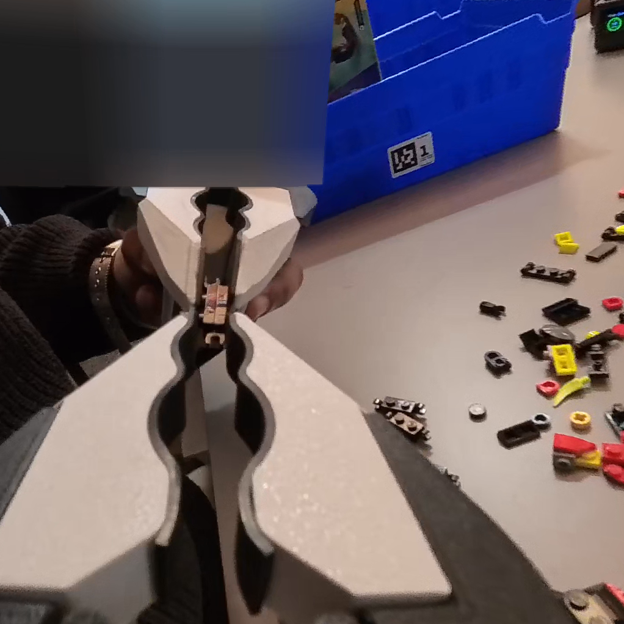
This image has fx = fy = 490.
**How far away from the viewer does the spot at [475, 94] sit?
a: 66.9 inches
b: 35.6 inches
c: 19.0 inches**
c: 19.0 inches

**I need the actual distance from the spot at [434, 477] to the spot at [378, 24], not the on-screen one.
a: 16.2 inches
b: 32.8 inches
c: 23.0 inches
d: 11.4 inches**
b: 32.8 inches

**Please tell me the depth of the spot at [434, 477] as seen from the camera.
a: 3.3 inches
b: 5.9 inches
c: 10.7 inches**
a: 3.3 inches

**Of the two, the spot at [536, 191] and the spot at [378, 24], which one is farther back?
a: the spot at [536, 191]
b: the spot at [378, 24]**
b: the spot at [378, 24]

